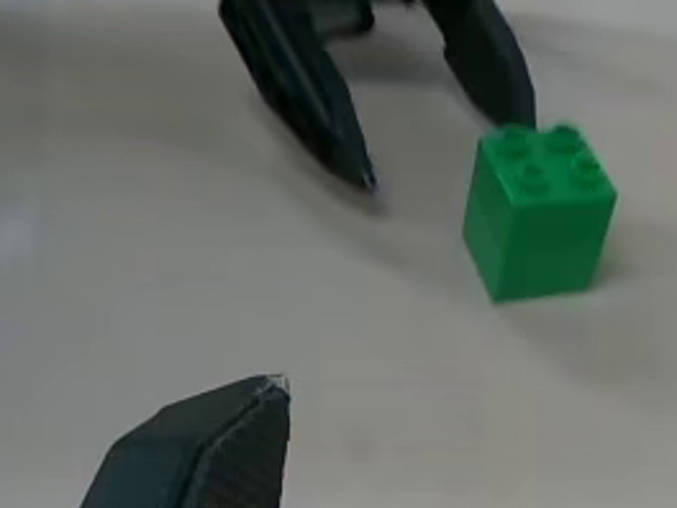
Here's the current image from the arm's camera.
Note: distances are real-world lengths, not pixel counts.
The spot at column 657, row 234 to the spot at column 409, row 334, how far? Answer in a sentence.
In the real scene, the spot at column 657, row 234 and the spot at column 409, row 334 are separated by 0.10 metres, point to point.
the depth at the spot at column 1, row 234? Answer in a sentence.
The camera's distance to the spot at column 1, row 234 comes out to 0.30 metres.
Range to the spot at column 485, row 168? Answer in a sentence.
The distance from the camera to the spot at column 485, row 168 is 0.28 metres.
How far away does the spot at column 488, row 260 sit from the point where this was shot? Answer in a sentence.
The camera depth at the spot at column 488, row 260 is 0.29 metres.
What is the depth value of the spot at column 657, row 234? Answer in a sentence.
From the look of it, the spot at column 657, row 234 is 0.32 metres from the camera.
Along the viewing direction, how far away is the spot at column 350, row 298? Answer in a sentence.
The distance from the camera to the spot at column 350, row 298 is 0.29 metres.
